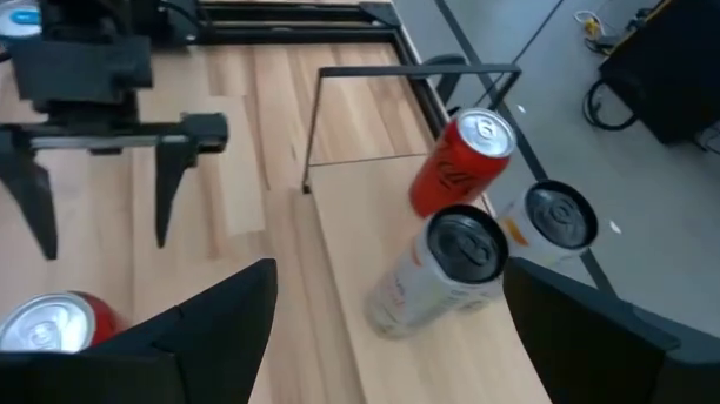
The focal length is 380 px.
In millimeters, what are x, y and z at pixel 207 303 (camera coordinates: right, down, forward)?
(-30, 20, 76)

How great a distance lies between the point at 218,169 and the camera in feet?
1.49

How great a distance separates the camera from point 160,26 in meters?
0.52

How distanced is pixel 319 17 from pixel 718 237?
216.1 centimetres

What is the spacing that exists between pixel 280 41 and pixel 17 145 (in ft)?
1.35

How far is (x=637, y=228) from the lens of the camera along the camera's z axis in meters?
1.72

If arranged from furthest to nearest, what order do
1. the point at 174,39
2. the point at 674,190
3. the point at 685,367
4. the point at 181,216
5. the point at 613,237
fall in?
the point at 674,190
the point at 613,237
the point at 174,39
the point at 181,216
the point at 685,367

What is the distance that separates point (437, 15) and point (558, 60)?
2.540 feet

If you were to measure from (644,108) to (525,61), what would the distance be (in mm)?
662

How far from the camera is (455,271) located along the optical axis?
0.23 metres

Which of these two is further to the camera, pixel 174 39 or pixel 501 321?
pixel 174 39

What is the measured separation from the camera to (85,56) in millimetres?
215

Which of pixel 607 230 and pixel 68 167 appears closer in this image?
pixel 68 167

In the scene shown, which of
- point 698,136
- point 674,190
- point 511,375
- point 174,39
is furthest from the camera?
point 698,136

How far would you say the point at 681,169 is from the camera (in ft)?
6.55

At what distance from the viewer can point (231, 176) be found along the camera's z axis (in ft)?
1.48

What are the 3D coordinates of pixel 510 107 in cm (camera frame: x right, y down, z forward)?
(77.2, -48.6, 197.2)

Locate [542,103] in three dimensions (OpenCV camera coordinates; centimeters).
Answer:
(97.6, -52.3, 204.0)

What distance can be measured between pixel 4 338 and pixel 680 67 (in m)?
2.55

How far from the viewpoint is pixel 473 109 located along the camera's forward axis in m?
0.35

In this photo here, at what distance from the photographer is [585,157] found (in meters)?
1.89

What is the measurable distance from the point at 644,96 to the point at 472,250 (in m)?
2.32

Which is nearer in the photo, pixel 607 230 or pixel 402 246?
pixel 402 246
